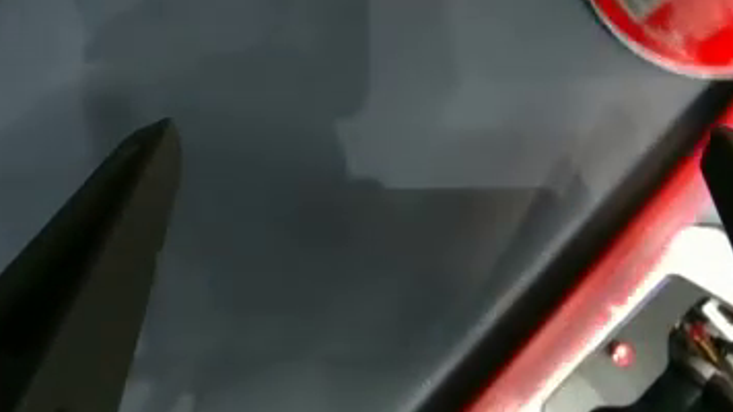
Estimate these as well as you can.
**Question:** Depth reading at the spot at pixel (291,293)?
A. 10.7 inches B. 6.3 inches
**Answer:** B.

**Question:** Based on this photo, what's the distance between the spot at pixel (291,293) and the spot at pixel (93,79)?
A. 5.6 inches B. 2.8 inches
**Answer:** B.

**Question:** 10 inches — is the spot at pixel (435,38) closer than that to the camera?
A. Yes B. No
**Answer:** A.

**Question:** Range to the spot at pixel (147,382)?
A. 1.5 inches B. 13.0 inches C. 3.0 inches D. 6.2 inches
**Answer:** D.

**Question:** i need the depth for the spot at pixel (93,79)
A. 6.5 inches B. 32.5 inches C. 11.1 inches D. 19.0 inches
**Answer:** A.

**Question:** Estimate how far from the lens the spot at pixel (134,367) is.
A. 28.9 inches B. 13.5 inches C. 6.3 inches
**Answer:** C.

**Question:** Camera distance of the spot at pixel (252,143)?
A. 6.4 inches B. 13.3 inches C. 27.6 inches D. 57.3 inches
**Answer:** A.

